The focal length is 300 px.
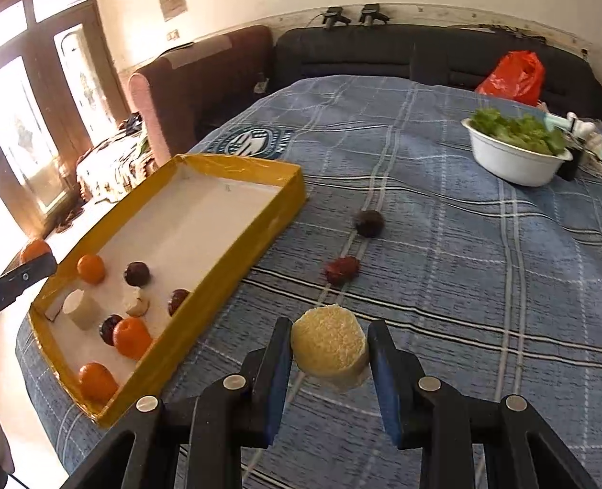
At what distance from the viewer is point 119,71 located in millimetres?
2407

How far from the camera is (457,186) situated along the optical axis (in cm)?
30.5

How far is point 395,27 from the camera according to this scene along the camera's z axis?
1162 mm

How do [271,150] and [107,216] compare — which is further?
[271,150]

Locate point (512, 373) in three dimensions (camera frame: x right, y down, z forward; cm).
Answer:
(15.1, 9.4, 15.7)

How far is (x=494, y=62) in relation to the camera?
0.961 metres

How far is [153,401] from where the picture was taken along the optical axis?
0.067m

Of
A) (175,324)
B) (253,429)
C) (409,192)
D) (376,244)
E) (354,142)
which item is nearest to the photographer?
(253,429)

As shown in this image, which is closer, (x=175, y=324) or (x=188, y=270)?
(x=175, y=324)

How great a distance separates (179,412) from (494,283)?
0.811 ft

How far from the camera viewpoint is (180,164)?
416 mm

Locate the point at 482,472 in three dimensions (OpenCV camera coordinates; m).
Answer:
(0.109, 0.144, 0.115)

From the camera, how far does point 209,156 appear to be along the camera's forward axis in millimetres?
384

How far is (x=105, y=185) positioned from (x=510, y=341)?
2.480m

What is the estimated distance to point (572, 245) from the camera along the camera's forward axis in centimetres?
19.5

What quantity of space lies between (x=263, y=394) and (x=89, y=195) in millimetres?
2949

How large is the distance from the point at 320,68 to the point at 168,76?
0.799 m

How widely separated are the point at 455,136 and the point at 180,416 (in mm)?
472

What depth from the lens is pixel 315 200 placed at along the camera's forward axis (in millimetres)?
335

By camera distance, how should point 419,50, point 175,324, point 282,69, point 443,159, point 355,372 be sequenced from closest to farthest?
point 355,372
point 175,324
point 443,159
point 419,50
point 282,69

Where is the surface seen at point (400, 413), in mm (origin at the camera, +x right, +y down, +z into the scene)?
(25, 45, 65)

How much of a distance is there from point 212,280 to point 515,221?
0.985ft

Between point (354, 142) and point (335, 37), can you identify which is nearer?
point (354, 142)
